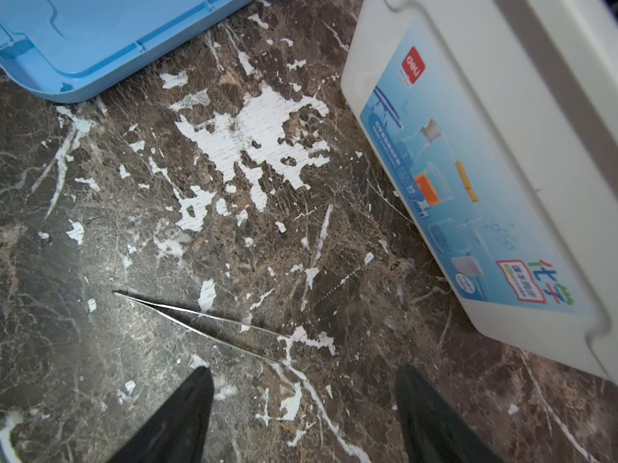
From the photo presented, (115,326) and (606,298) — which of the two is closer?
(606,298)

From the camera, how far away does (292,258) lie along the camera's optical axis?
0.749 feet

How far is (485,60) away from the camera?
0.13m

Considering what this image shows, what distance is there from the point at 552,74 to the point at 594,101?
0.75 inches

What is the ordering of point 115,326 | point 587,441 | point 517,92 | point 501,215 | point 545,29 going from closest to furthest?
point 545,29, point 517,92, point 501,215, point 115,326, point 587,441

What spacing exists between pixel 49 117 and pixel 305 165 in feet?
0.70

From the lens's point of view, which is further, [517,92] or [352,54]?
[352,54]

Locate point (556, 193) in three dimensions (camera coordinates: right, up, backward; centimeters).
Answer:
(11.7, 1.7, -12.6)

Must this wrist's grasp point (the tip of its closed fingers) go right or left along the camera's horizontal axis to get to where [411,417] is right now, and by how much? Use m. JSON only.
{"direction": "right", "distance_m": 0.036}

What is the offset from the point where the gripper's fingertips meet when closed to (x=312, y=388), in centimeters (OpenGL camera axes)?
(0.6, -7.1, -12.0)

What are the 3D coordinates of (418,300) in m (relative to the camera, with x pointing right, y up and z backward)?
(0.102, -0.061, -0.245)

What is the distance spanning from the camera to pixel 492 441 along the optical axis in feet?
0.78

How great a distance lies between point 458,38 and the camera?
0.13m

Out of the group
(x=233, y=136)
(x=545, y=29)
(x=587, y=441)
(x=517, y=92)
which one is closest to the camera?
(x=545, y=29)

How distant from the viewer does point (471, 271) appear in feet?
0.68

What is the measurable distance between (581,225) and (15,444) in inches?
14.10

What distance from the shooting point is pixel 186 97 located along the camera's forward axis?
23.2cm

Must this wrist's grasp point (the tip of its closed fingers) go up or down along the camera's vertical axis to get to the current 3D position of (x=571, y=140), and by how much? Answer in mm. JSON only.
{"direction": "up", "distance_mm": 86}

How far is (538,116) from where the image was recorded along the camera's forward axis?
0.12 metres

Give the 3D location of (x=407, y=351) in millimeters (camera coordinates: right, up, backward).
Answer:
(88, -101, -235)

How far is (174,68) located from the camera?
0.23 metres

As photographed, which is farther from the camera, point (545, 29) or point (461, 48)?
point (461, 48)

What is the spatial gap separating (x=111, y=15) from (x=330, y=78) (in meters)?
0.20

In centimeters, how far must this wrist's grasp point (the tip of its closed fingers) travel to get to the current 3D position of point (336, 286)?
14.1

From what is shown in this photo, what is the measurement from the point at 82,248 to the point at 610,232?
0.32 m

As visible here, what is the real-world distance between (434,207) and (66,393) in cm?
30.4

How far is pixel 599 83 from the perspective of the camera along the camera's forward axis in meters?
0.09
